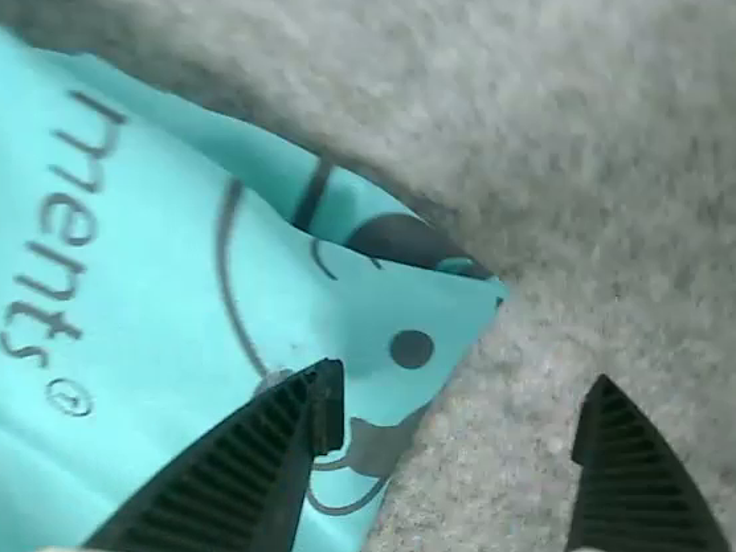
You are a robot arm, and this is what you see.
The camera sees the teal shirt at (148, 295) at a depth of 15.0 centimetres.
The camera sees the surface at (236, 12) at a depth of 14.1 centimetres.
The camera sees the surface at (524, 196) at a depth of 15.4 centimetres.
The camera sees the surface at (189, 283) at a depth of 15.1 centimetres.
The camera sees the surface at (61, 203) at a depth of 14.6 centimetres.
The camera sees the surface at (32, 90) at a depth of 13.7 centimetres.
